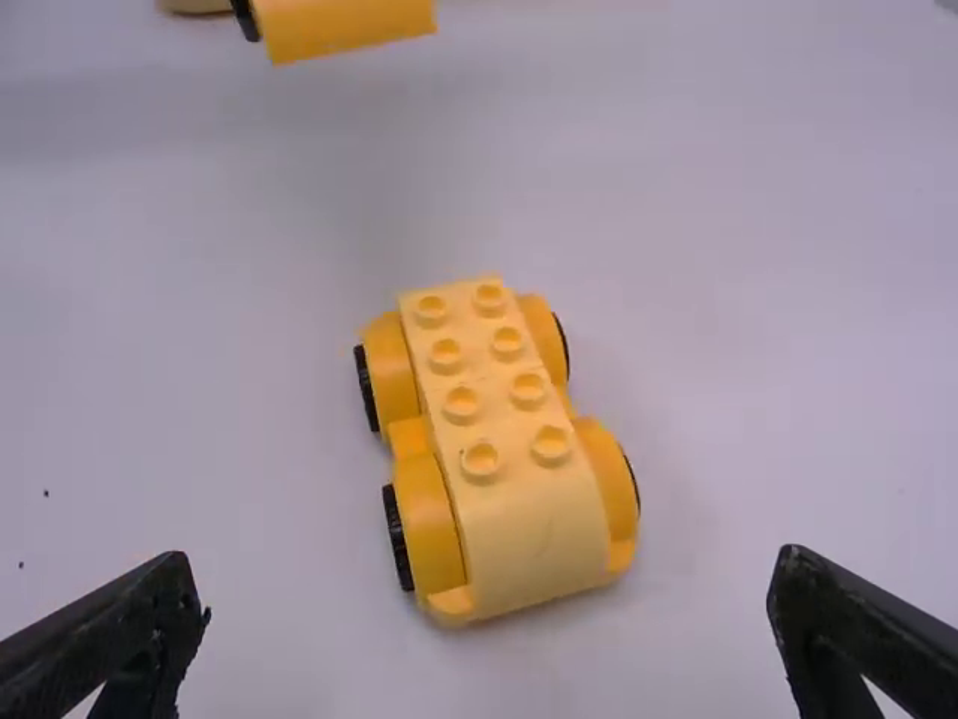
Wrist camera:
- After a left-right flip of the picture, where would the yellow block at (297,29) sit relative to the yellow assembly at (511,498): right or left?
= right
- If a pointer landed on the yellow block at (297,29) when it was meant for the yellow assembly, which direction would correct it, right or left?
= right
